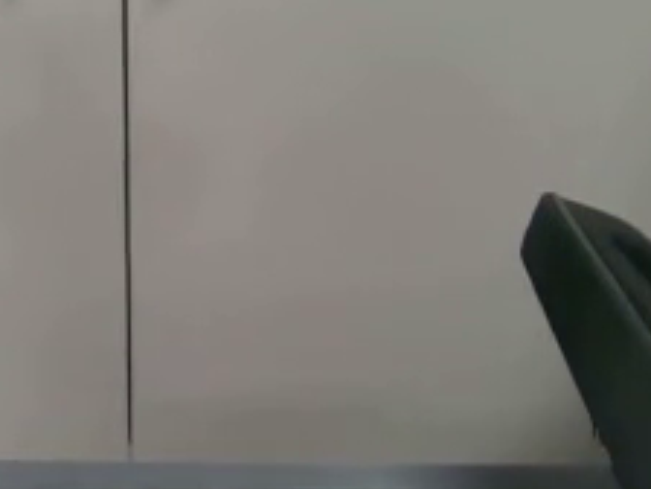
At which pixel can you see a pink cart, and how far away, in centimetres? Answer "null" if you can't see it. null
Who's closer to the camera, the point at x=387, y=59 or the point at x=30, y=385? point at x=387, y=59
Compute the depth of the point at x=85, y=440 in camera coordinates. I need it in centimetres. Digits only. 72.5
